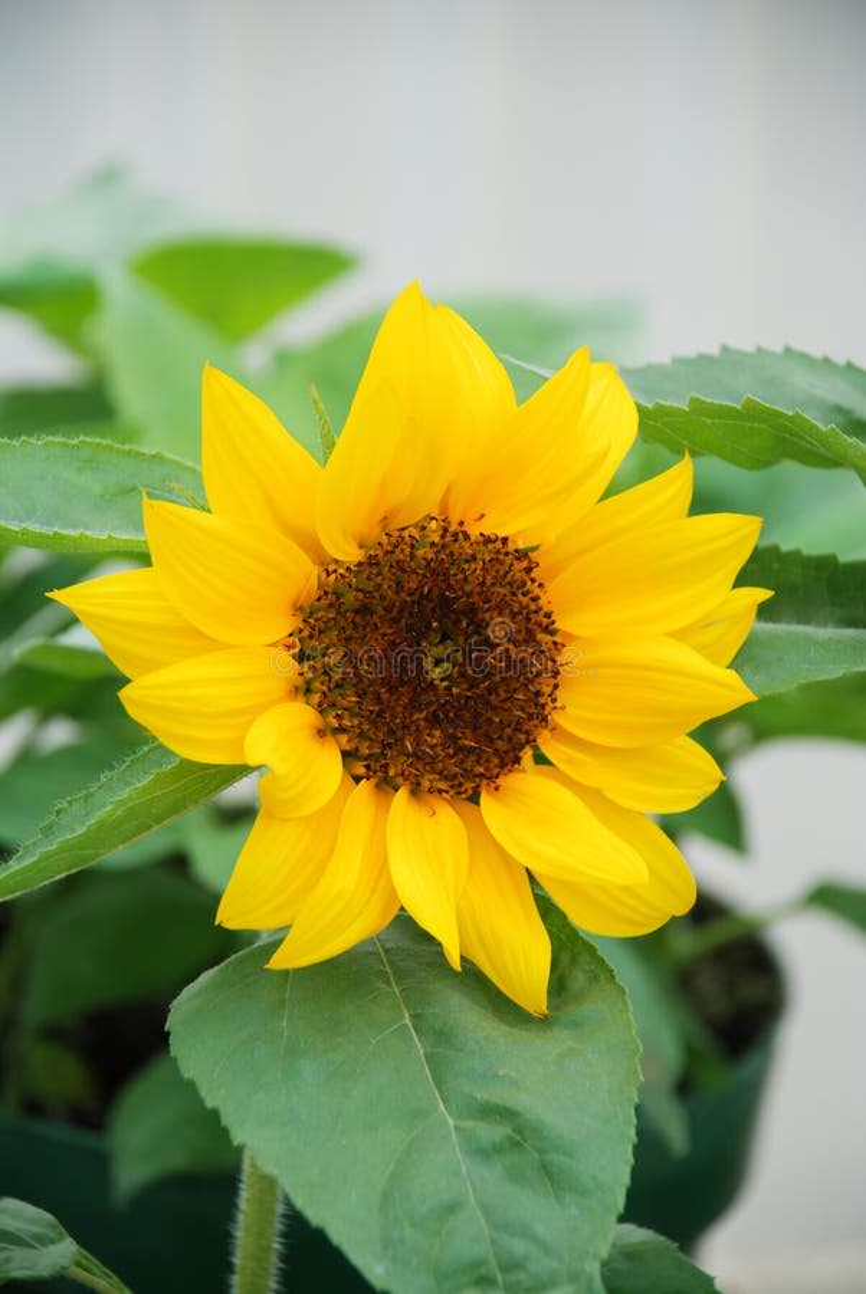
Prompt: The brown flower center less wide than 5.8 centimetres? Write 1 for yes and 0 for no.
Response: 1

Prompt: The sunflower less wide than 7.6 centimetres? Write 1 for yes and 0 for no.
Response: 0

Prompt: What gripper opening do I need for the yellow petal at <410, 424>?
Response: The yellow petal at <410, 424> is approximately 2.0 centimetres in width.

